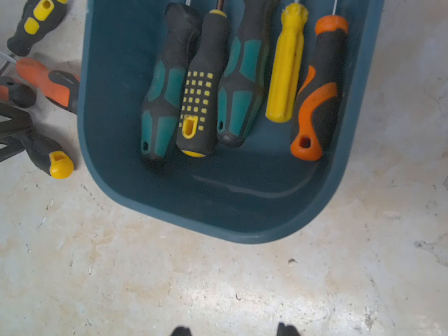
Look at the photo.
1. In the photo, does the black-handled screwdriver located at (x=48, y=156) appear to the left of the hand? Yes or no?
yes
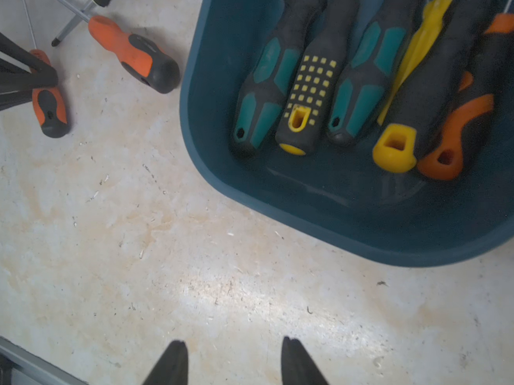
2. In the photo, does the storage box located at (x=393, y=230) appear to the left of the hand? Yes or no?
no
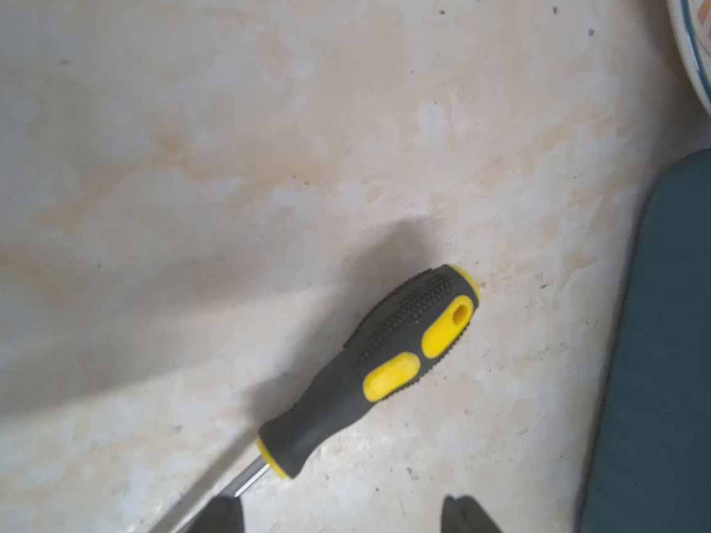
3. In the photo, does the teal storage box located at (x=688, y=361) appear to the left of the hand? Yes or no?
no
